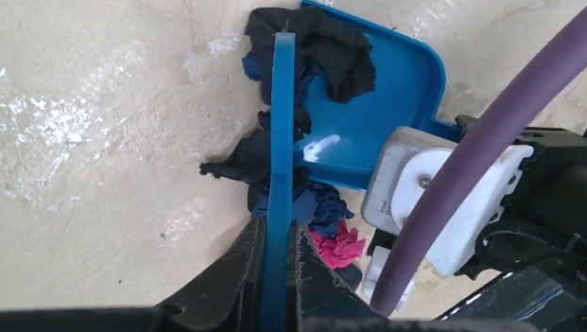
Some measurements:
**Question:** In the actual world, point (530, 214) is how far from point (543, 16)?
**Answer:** 20.4 centimeters

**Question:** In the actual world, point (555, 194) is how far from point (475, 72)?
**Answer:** 16.2 centimeters

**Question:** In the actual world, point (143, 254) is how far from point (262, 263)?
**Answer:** 25.6 centimeters

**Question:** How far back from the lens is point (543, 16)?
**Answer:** 31.4 centimeters

